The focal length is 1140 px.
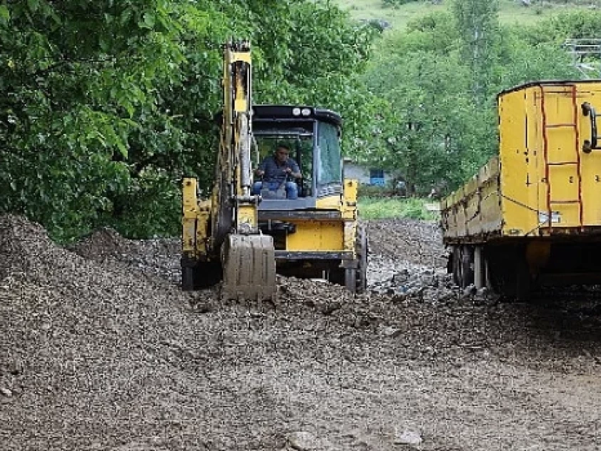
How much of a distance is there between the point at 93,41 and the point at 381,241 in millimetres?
22916

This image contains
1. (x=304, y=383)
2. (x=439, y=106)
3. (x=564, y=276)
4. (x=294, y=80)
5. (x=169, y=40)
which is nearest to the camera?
(x=304, y=383)

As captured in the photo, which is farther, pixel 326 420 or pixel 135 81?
pixel 135 81

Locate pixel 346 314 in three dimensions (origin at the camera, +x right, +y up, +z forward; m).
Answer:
(0.45, -0.89, 11.34)

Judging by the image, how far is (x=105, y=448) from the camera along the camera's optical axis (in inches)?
241

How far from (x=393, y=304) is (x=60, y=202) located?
5.46m

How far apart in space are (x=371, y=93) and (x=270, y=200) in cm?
1186

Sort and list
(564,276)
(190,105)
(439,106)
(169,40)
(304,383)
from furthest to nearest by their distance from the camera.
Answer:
(439,106), (190,105), (564,276), (169,40), (304,383)

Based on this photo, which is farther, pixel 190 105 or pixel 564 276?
pixel 190 105

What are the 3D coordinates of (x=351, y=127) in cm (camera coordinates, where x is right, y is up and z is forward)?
(106, 204, 2382)

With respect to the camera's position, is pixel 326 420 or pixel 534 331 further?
pixel 534 331

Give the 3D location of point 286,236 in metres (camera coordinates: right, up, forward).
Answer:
(-0.18, -0.14, 14.39)

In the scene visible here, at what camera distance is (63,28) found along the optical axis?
33.1 ft

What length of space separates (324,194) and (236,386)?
7.53 metres

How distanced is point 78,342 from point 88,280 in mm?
2160

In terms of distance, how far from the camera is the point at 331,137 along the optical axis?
15347mm

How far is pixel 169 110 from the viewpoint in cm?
1930

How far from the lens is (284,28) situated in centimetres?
2152

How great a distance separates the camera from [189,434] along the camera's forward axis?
633 cm

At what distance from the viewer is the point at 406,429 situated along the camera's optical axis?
6360mm

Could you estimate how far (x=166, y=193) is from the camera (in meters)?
20.9

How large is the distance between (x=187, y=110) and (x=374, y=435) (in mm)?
13441

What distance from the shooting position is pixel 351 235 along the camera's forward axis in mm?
14368
